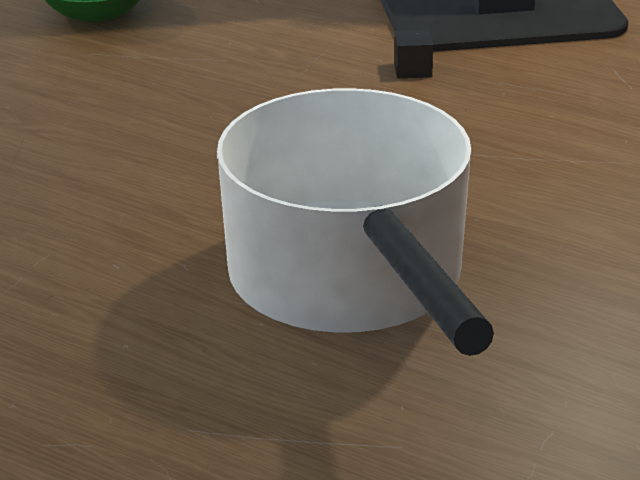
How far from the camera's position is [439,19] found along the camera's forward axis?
1.304 meters

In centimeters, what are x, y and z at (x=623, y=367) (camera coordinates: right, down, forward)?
(19.2, 8.1, 87.1)

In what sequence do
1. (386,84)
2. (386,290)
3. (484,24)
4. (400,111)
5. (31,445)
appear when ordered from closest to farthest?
1. (31,445)
2. (386,290)
3. (400,111)
4. (386,84)
5. (484,24)

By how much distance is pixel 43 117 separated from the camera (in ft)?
3.834

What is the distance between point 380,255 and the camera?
87.5 cm

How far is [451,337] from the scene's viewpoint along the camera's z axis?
710 mm

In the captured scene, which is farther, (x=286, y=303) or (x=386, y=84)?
(x=386, y=84)

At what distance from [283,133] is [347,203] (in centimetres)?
7.9

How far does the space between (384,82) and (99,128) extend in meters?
0.254

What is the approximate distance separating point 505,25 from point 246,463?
630 millimetres

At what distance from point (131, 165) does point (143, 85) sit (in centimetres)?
14.3

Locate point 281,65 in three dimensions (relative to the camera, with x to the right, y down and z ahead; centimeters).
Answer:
(-3.5, -15.8, 124.8)

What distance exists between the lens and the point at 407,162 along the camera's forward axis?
100.6 cm

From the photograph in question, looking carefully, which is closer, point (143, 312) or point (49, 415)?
point (49, 415)

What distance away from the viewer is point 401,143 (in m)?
1.001

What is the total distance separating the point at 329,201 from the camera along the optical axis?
103.8 cm

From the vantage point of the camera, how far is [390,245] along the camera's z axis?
81.1cm

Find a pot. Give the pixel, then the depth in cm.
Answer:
[342, 246], 86.7 cm
